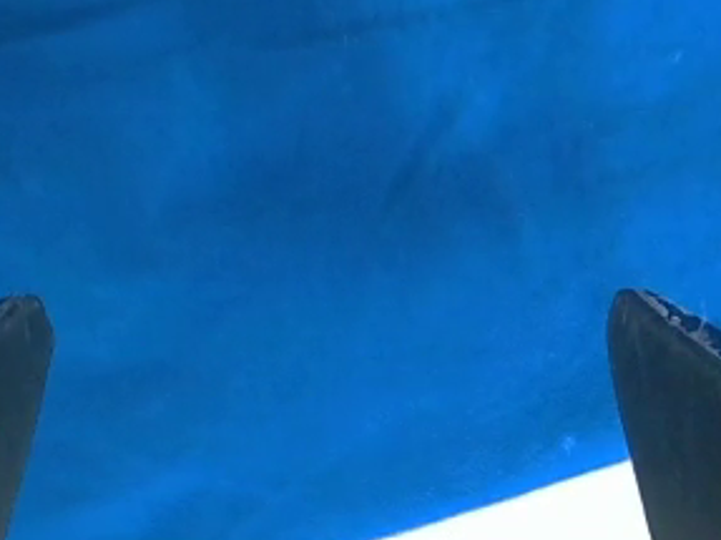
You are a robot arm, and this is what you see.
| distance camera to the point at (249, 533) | 217 mm |
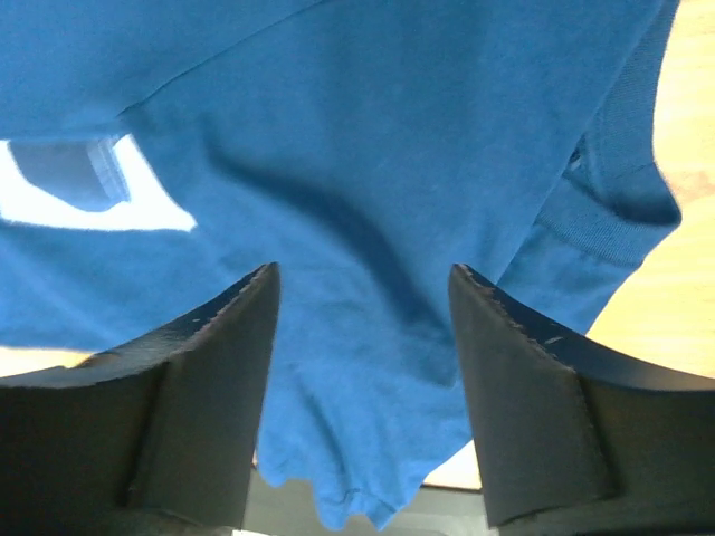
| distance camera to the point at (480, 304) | 111 mm |
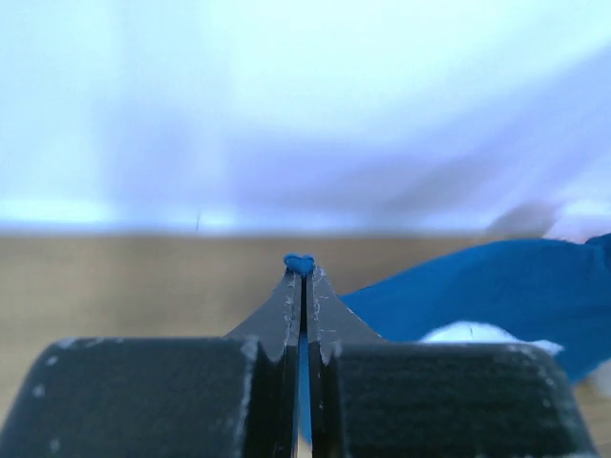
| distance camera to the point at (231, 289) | 520 mm |
